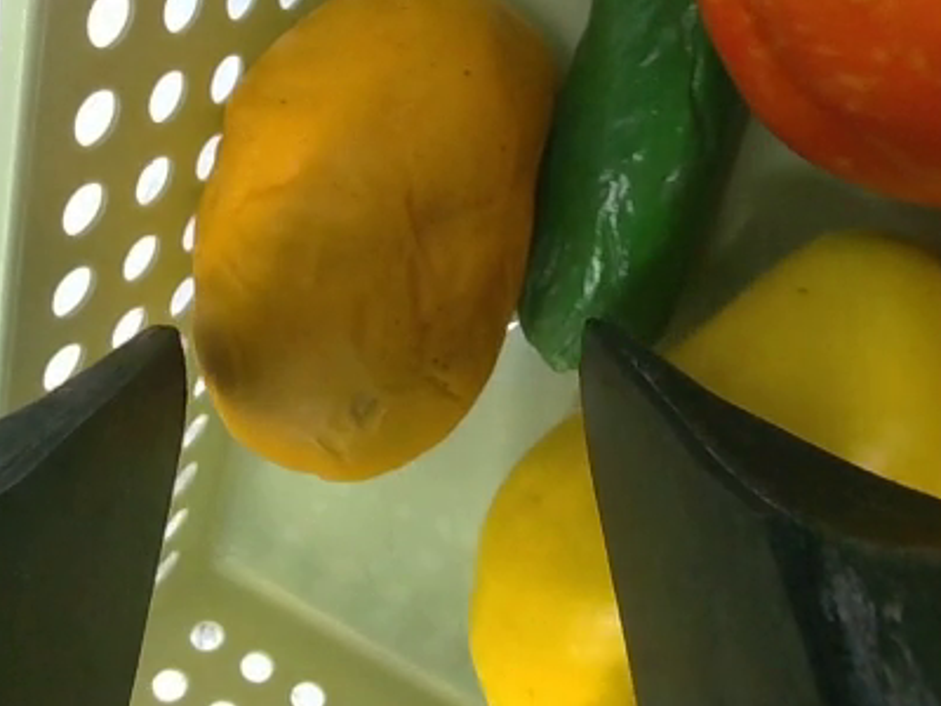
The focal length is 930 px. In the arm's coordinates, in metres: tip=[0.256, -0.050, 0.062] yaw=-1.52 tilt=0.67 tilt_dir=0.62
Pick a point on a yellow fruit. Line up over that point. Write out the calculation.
Yellow fruit: pixel (368, 194)
Spot straight below the gripper: (380, 343)
Error right in the image ≈ 0.004 m
Error up in the image ≈ 0.028 m
Image right, in the arm's axes = (cos(yaw), sin(yaw)) = (cos(-1.52), sin(-1.52)) = (0.051, -0.999)
Image up, in the arm's axes = (-sin(yaw), cos(yaw)) = (0.999, 0.051)
Move = error right × image right + error up × image up = 0.004 × (0.051, -0.999) + 0.028 × (0.999, 0.051) = (0.028, -0.003) m
Goal = tip + move = (0.256, -0.050) + (0.028, -0.003) = (0.284, -0.053) m
Distance to move = √(0.028² + (-0.003)²) = 0.028 m
Already lined up (within 0.02 m)? 0.028 ≥ 0.02, so no
